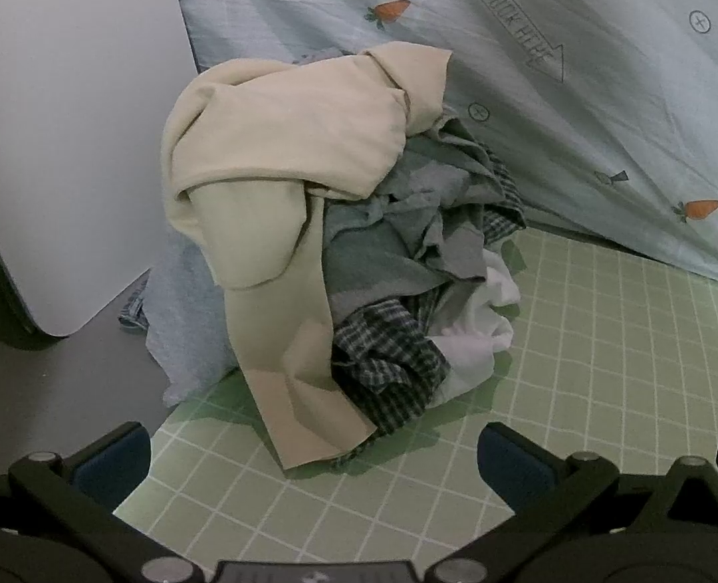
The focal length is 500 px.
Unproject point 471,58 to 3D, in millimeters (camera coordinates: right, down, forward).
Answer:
(114, -228, 438)

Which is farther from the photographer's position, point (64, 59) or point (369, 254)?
point (64, 59)

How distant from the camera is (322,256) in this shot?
30.0 centimetres

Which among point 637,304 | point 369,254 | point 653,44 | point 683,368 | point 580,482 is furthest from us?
point 637,304

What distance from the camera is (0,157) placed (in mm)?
365

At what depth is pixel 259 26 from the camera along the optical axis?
0.457 meters

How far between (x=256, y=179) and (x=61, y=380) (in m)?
0.345

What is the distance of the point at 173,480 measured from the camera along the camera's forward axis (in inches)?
14.31

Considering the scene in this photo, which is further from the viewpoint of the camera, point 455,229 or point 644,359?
point 644,359

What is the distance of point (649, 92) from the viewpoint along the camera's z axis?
1.404 feet

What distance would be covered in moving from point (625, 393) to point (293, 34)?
0.493 m

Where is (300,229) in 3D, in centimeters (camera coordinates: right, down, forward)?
(-3.4, -3.6, 28.3)

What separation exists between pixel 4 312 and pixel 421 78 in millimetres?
489

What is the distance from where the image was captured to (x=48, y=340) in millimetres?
474

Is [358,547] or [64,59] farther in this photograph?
[64,59]

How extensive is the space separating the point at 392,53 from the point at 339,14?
13.7 centimetres

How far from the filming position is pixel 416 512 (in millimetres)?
350

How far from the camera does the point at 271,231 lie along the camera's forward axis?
0.271 meters

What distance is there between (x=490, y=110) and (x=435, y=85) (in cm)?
18.3

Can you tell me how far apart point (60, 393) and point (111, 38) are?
37.6 centimetres

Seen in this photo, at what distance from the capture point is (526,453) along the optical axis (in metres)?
0.108

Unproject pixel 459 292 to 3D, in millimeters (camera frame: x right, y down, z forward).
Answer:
(76, 0, 366)

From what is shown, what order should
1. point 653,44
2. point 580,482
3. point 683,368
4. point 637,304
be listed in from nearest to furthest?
point 580,482
point 653,44
point 683,368
point 637,304
